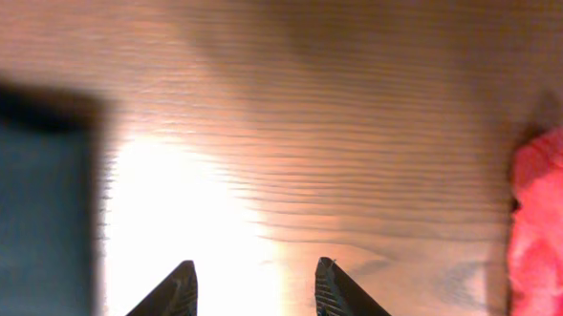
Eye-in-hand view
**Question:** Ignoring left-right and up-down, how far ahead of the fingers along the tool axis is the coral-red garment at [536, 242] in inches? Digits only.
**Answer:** 4.0

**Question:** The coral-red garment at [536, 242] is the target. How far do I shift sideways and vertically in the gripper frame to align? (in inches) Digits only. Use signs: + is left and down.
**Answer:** (-7.6, 2.4)

